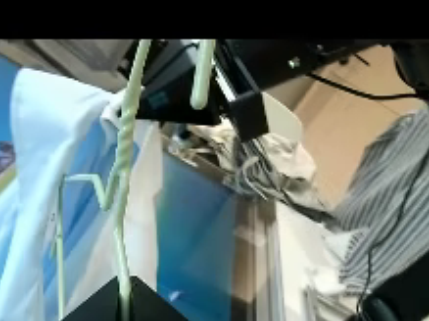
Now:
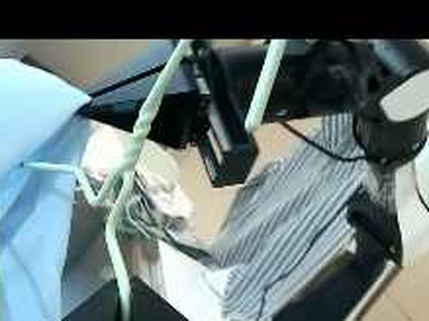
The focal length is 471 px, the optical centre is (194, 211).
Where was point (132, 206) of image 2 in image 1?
[249, 167]
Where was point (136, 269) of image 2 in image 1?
[251, 229]
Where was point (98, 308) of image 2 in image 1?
on the gripper
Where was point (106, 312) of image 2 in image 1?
on the gripper
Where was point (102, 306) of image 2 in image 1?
on the gripper
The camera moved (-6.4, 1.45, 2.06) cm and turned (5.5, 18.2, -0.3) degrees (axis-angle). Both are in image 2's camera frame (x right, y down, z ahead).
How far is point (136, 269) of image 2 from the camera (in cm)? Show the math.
Match in image 1: (251, 229)
Lens distortion: small
Corrected for the turn = (251, 229) rotated by (-5.5, -18.2, 0.3) degrees = (99, 275)
Disparity in x = 99 - 136 = -37 px
Pixels from centre = 99 - 194 = -95 px
Depth = (focal length · move right - pixels from centre · move ahead) / disparity = (471 · (-6.4) - (-95) · 2.06) / (-37) = (-3014.4 - (-195.7)) / (-37) = -2818.7 / (-37) = 76.2 cm
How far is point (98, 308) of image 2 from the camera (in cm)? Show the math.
Match in image 1: it moves with the camera, so can't triangulate
Depth by eye ≈ 13.0 cm
